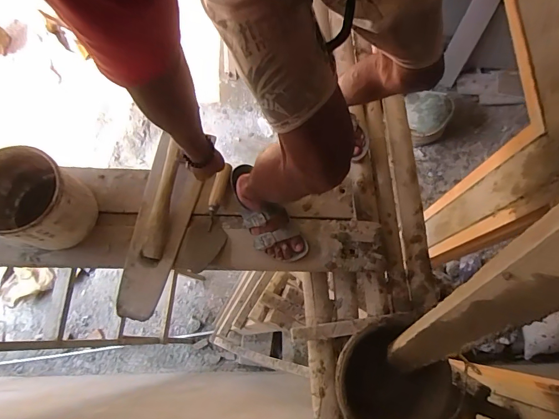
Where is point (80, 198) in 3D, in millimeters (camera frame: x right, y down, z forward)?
(-434, -23, 853)

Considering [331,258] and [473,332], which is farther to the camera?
[331,258]

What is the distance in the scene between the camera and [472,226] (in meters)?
1.204

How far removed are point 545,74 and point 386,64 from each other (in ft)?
1.486

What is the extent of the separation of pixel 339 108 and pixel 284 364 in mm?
1302

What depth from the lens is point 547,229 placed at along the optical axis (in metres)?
0.272

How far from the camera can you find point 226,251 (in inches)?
36.72

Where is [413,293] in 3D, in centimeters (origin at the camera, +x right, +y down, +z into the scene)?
(36.0, 22.6, 100.7)

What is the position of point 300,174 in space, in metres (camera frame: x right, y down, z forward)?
(0.030, -0.048, 0.540)

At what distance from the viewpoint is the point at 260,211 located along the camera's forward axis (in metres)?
0.894

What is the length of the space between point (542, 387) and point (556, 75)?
74.1 centimetres

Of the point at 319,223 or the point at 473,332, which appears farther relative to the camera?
the point at 319,223

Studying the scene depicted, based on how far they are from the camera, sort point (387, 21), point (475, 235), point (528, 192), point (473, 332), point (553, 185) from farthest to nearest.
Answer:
point (475, 235) > point (528, 192) > point (553, 185) > point (387, 21) > point (473, 332)

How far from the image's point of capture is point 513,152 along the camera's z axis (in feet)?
3.284

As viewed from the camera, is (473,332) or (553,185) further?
(553,185)

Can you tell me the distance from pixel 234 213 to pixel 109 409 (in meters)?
1.193

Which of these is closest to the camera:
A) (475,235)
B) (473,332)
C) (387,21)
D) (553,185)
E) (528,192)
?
(473,332)

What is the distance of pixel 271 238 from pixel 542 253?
26.08 inches

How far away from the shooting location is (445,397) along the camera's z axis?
80.9 cm

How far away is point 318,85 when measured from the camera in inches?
19.16

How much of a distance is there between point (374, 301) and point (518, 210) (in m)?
0.442

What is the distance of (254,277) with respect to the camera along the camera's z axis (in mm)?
1819

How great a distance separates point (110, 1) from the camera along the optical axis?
253mm
